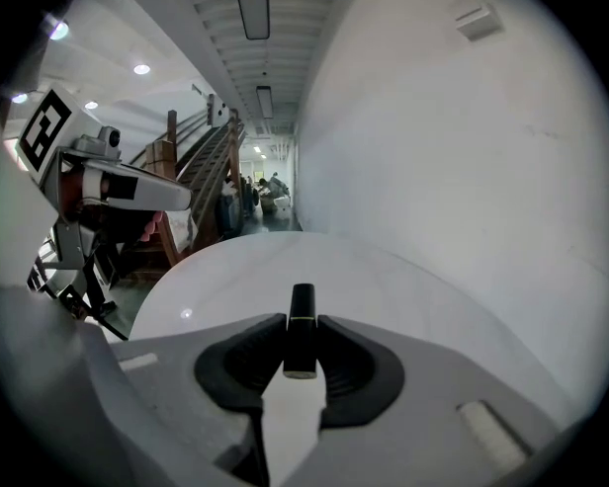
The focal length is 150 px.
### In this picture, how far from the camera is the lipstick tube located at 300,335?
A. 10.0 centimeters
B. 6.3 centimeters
A

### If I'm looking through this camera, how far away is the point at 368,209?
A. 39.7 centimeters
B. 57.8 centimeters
B

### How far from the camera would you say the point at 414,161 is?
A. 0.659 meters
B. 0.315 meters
B

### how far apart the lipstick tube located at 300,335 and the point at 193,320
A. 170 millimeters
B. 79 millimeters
A

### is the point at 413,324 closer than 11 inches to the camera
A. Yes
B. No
A

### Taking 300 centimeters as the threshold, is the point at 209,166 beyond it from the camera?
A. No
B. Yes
A

